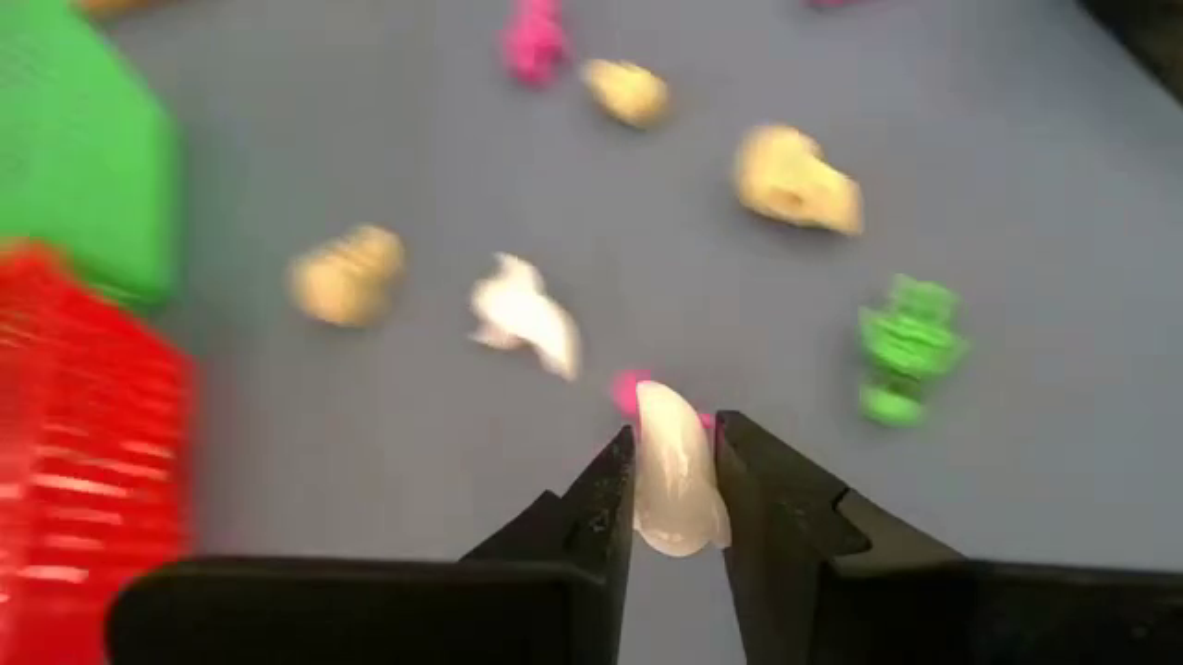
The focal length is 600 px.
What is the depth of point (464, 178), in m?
0.204
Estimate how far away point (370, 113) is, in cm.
22.7
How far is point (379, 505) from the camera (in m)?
0.169
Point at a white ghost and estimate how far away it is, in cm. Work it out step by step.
Position in the image: (679, 510)
Endpoints: (682, 398), (682, 555)
Apparent size = 555 - 398 = 157 px
Actual size ≈ 2.6 cm
Depth = focal length * actual size / apparent size = 600 * 2.6 / 157 = 9.9 cm
